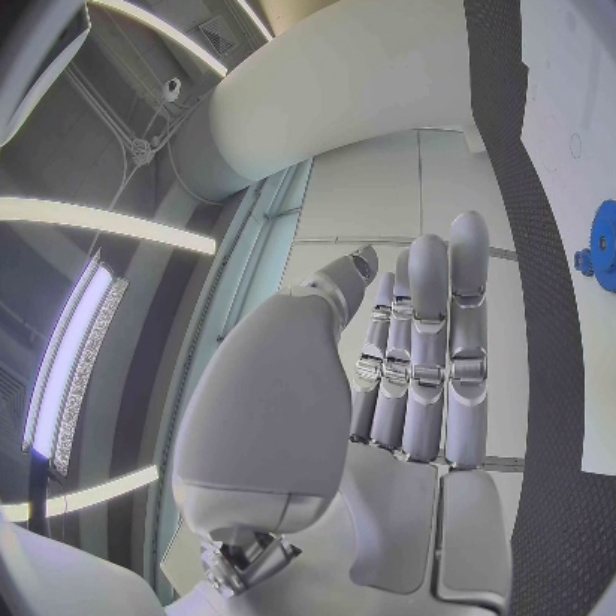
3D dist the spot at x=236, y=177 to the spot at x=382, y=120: 1.17 meters
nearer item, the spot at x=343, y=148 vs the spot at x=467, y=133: the spot at x=467, y=133
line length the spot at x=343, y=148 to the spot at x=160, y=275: 1.75 meters
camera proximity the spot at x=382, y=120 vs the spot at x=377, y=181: the spot at x=382, y=120
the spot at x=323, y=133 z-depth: 1.24 meters
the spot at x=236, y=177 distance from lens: 1.56 meters
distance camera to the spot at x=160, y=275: 1.41 meters
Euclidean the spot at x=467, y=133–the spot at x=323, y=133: 1.05 meters
